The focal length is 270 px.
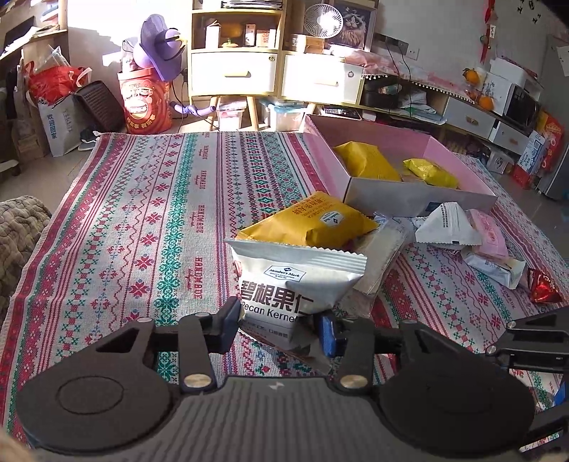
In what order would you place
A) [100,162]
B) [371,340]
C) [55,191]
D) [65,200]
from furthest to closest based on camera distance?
[55,191] → [100,162] → [65,200] → [371,340]

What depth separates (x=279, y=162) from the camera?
0.35 m

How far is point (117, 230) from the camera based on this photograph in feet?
0.74

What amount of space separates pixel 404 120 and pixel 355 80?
370 mm

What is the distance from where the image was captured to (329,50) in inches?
40.81

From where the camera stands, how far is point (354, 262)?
0.12 metres

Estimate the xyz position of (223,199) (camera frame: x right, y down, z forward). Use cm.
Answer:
(-5.6, -4.6, 27.5)

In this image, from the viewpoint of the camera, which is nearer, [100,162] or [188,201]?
[188,201]

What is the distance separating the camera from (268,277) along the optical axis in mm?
130

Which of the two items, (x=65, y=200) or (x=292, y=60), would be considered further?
(x=292, y=60)

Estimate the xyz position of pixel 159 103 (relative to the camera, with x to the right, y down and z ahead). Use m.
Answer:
(-0.558, -0.665, 1.051)

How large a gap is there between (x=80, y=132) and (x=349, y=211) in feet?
4.72

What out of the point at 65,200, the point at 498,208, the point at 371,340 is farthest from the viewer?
the point at 498,208

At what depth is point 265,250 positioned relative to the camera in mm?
141

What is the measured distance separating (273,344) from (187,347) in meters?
0.06

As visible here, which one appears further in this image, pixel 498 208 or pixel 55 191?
pixel 55 191

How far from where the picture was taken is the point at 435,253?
0.24m

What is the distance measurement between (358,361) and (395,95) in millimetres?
1371

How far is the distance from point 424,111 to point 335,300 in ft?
4.74

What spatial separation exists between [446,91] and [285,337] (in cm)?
154.6

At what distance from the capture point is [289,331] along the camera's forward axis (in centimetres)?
12.3

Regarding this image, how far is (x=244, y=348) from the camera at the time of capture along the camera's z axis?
0.17 meters

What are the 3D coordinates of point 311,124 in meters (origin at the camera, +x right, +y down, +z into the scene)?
(0.049, -0.167, 0.344)
